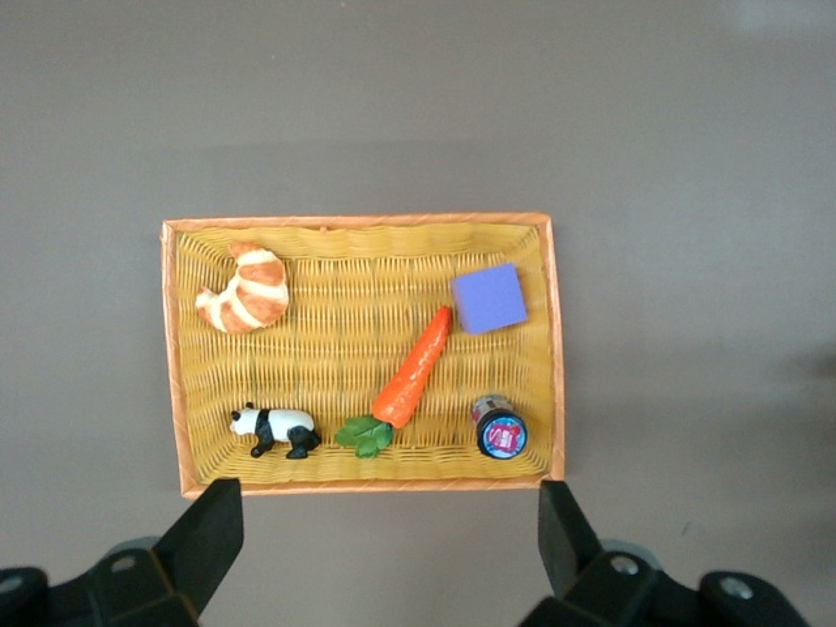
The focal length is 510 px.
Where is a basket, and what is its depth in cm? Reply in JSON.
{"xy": [370, 277], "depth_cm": 57.1}
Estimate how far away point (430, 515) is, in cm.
58.4
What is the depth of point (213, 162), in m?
0.566
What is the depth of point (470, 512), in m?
0.586
